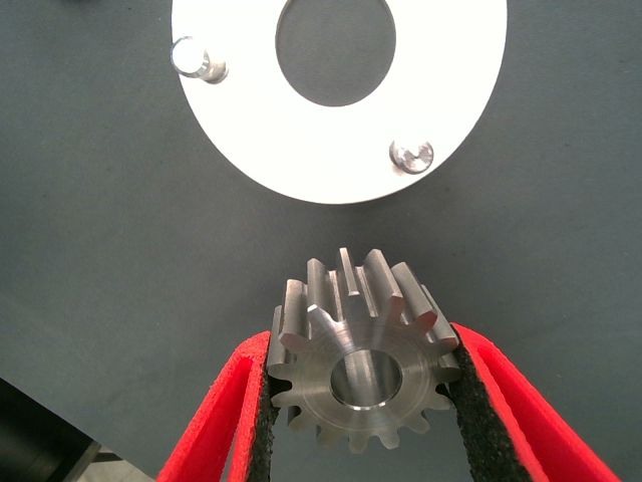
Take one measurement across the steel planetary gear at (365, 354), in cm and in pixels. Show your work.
Actual span ≈ 4.6 cm
Endpoints: (350, 449), (381, 253)
Span in pixels = sqrt((381 - 350)^2 + (449 - 253)^2) = 198 px
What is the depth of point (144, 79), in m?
0.170
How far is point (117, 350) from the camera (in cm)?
22.1
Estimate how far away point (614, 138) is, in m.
0.169
